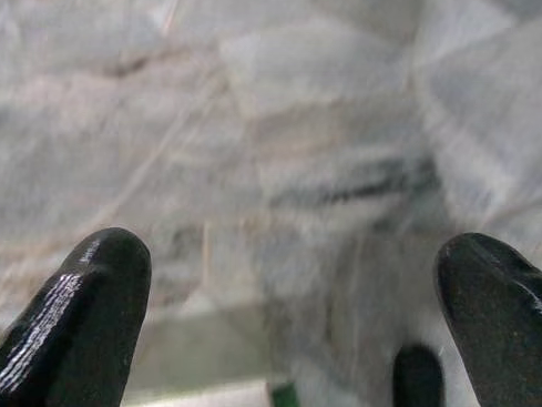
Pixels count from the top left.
### Judging from the image, how far is pixel [395, 336] from pixel [517, 109]? (Unit: inches)
15.4 inches

### Pixel [228, 260] — depth? (Unit: inches)
28.3 inches

### Compute the depth of pixel [395, 336] in camera coordinates. (Unit: inches)
25.9 inches

### What is the depth value of pixel [497, 200]? (Unit: inches)
26.5 inches

### how far is it pixel [340, 360] to pixel [228, 260]
(Unit: inches)
9.1 inches

### Compute the depth of pixel [340, 360] in camera coordinates. (Unit: inches)
26.1 inches

### Tell me how far into the scene pixel [226, 204] sits, measured from the camera. (Unit: inches)
29.0 inches

